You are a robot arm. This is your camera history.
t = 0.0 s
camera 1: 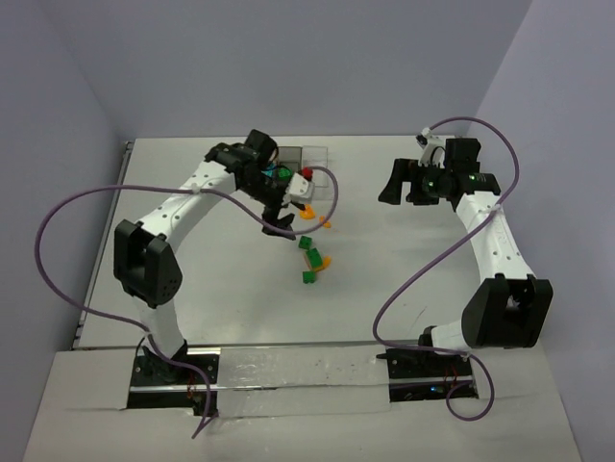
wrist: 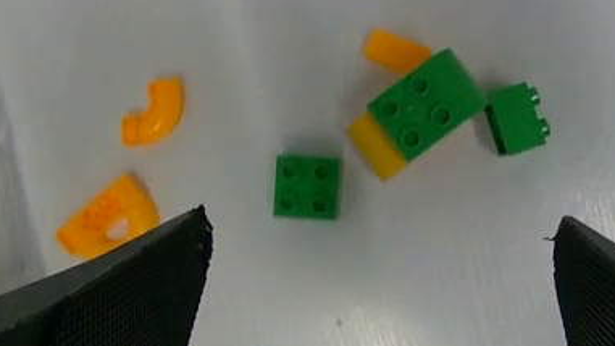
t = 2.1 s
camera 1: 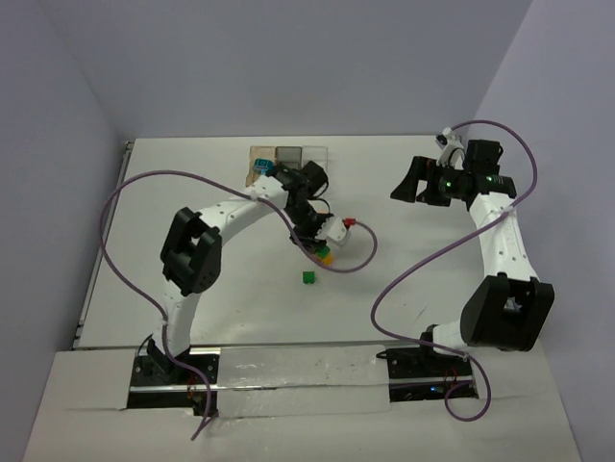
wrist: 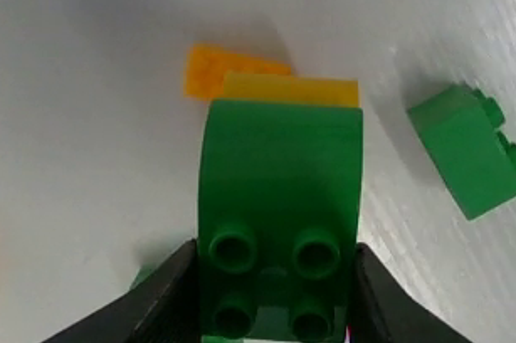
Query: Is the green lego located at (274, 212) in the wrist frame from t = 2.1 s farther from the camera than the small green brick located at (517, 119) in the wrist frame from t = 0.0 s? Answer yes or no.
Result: No
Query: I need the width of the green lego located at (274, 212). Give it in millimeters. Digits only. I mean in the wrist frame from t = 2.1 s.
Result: 31
